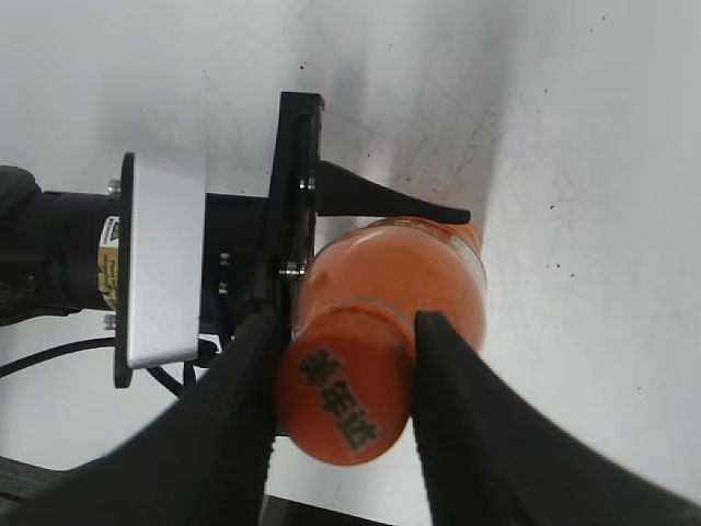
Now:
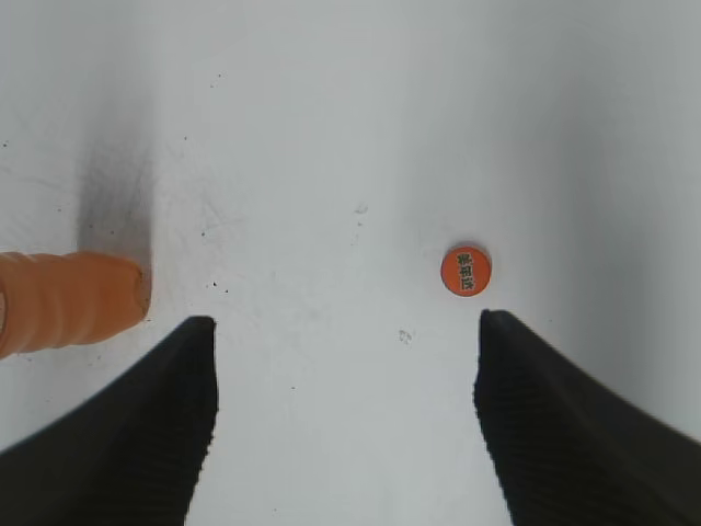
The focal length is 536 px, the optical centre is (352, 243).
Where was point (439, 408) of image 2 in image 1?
out of view
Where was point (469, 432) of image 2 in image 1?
out of view
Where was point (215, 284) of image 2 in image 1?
[558, 265]
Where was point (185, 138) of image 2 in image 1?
[547, 91]
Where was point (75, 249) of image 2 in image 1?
hidden
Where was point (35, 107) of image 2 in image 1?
[347, 26]
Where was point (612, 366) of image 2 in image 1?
out of view
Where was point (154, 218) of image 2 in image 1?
[491, 181]
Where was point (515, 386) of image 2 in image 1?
on the gripper
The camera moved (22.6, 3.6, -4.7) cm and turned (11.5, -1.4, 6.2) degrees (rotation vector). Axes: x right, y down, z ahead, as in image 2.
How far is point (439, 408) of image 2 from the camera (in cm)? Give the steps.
Match in image 1: out of view, so can't triangulate
Depth by eye ≈ 32.3 cm
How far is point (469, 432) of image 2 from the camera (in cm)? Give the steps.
Match in image 1: out of view, so can't triangulate
Depth by eye ≈ 31.8 cm
